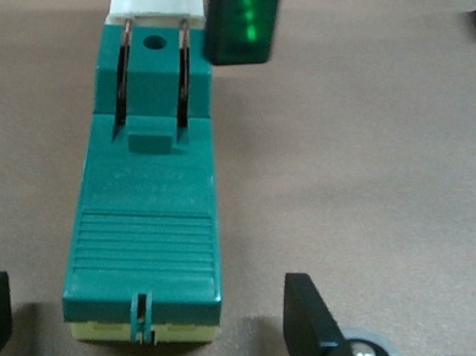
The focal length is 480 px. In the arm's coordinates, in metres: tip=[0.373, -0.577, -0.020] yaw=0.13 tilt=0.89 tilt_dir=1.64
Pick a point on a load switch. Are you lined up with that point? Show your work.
Load switch: at (147, 191)
Spot straight below the gripper: (147, 300)
Error right in the picture ≈ -0.002 m
Error up in the picture ≈ 0.018 m
Picture right, in the arm's axes = (cos(yaw), sin(yaw)) = (cos(0.13), sin(0.13)) = (0.992, 0.130)
Picture up, in the arm's axes = (-sin(yaw), cos(yaw)) = (-0.130, 0.992)
Move = error right · picture right + error up · picture up = -0.002 · (0.992, 0.130) + 0.018 · (-0.130, 0.992) = (-0.004, 0.018) m
New position = tip + move = (0.373, -0.577) + (-0.004, 0.018) = (0.369, -0.559) m
Distance to move = √((-0.004)² + 0.018²) = 0.018 m
Lined up (within 0.02 m)? 0.018 < 0.02, so yes
